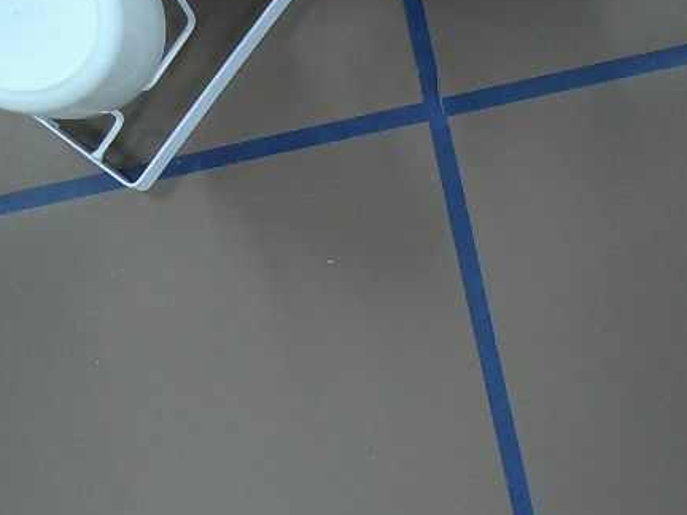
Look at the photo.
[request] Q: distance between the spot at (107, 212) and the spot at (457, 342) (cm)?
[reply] Close to 18.7 centimetres.
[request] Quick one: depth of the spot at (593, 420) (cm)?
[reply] It's roughly 35.1 centimetres from the lens.
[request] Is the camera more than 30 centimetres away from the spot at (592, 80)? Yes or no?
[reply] yes
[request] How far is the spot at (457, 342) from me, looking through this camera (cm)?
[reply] Maybe 36.1 centimetres.
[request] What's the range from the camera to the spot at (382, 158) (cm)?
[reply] 37.0 centimetres from the camera.
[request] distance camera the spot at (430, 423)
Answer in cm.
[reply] It's roughly 36.0 centimetres from the lens.
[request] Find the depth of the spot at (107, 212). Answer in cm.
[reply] The depth is 38.4 centimetres.
